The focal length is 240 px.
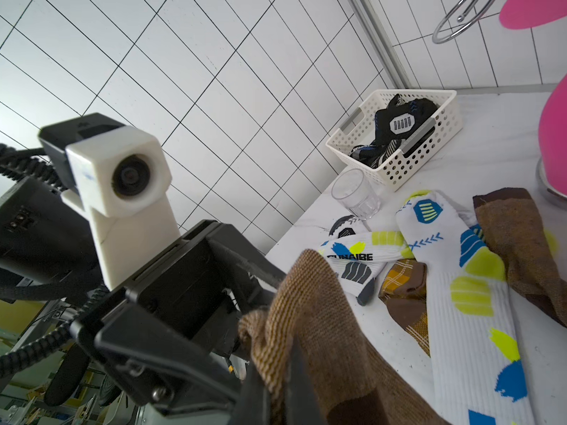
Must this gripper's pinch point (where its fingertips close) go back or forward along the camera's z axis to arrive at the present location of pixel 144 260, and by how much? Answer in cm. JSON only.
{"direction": "forward", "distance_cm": 4.7}

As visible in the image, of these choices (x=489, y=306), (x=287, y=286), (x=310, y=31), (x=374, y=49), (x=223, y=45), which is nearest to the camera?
(x=287, y=286)

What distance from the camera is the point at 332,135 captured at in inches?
29.54

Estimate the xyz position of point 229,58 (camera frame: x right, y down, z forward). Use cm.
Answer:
(-14.1, -37.4, 61.3)

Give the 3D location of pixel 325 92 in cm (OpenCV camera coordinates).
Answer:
(12.4, -33.6, 71.8)

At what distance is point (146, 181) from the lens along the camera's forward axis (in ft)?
0.385

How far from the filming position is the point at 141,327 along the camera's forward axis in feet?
0.352

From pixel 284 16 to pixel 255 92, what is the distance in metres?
0.187

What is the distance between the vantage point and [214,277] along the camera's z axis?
159 mm

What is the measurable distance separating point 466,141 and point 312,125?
0.393 metres

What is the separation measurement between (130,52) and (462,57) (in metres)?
0.773

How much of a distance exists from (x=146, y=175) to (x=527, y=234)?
42.5 centimetres

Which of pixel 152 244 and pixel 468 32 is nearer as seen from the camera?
pixel 152 244

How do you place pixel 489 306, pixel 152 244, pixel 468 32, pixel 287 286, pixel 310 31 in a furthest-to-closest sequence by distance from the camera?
1. pixel 310 31
2. pixel 468 32
3. pixel 489 306
4. pixel 152 244
5. pixel 287 286

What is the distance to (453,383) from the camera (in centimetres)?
29.3

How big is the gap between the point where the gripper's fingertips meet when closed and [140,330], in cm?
6.4

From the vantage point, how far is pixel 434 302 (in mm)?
343

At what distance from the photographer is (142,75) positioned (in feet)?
1.875

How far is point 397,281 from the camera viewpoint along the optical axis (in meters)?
0.403

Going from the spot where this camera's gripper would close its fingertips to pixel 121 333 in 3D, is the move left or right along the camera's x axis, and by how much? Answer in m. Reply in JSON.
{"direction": "left", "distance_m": 0.072}

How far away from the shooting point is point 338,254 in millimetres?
495

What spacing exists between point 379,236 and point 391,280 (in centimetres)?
8.6

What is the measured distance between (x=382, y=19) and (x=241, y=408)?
83.5cm

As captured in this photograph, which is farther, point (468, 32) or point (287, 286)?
point (468, 32)

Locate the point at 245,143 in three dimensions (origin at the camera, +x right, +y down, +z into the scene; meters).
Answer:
(-0.117, -0.192, 0.702)

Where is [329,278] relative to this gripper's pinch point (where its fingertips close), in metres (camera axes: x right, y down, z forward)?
(0.022, -0.025, 0.005)

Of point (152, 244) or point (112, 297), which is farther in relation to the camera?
point (152, 244)
